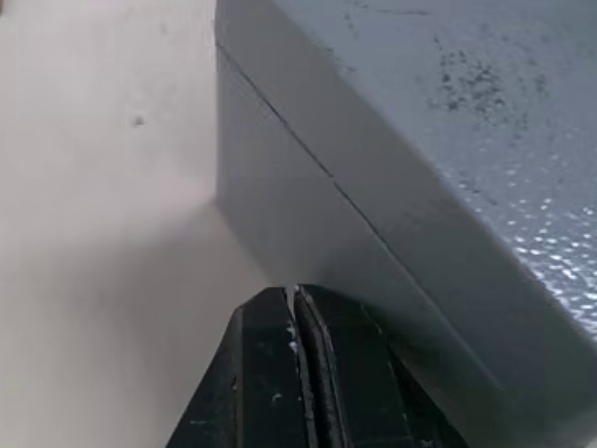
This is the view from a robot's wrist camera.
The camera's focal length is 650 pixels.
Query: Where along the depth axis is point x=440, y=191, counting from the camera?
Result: Approx. 6.9 centimeters
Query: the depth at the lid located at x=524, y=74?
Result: Approx. 7.8 centimeters
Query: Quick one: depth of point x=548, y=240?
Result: Approx. 6.8 centimeters
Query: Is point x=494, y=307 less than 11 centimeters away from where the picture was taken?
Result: Yes
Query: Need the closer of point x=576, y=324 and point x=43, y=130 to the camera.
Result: Point x=576, y=324
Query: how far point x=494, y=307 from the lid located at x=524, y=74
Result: Approx. 2.8 centimeters
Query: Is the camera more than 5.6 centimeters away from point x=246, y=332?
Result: Yes
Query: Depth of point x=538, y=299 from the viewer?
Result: Approx. 6.6 centimeters
